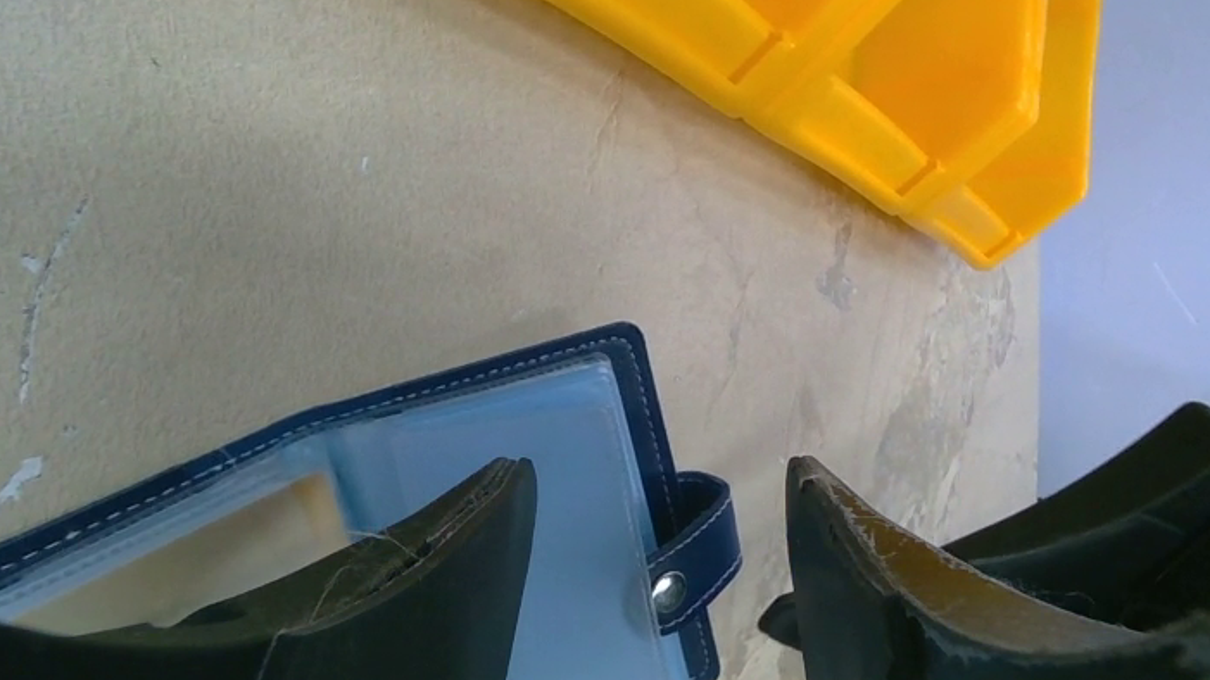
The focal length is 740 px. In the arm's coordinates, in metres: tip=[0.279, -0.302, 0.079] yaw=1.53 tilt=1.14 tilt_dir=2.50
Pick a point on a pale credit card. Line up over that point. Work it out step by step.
Pale credit card: at (213, 535)
Where the gripper would land: (576, 464)
Error right in the image ≈ -0.057 m
Error up in the image ≈ -0.013 m
Image right, in the arm's axes = (cos(yaw), sin(yaw)) = (cos(1.53), sin(1.53)) = (0.041, 0.999)
Image up, in the arm's axes = (-sin(yaw), cos(yaw)) = (-0.999, 0.041)
Move = error right · image right + error up · image up = -0.057 · (0.041, 0.999) + (-0.013) · (-0.999, 0.041) = (0.011, -0.057) m
New position = tip + move = (0.279, -0.302) + (0.011, -0.057) = (0.290, -0.359) m
Length of the move = √(0.011² + (-0.057)²) = 0.058 m
Lined up before the move (within 0.02 m)? 0.058 ≥ 0.02, so no
